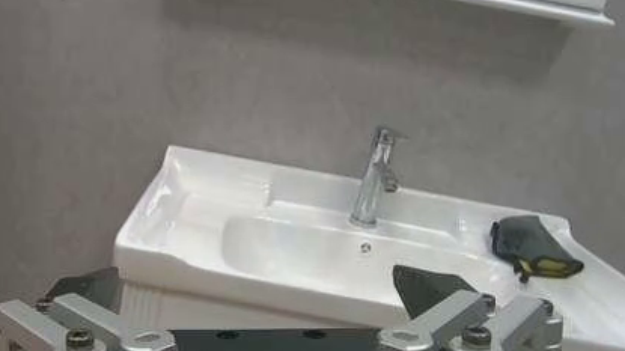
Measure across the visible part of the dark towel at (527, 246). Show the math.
Physical span ≈ 13.5 cm
Edge pixels: (502, 220), (557, 278)
Span in pixels = √((557 − 502)² + (278 − 220)²) = 80 px
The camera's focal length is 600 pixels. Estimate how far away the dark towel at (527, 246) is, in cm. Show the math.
Depth = focal length × physical span ÷ span in pixels = 600 × 13.5 ÷ 80 = 101.2 cm
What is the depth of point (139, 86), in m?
1.166
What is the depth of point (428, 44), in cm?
112.5
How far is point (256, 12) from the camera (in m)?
1.128
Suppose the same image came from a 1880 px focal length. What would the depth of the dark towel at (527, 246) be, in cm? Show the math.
Depth = focal length × physical span ÷ span in pixels = 1880 × 13.5 ÷ 80 = 317.2 cm
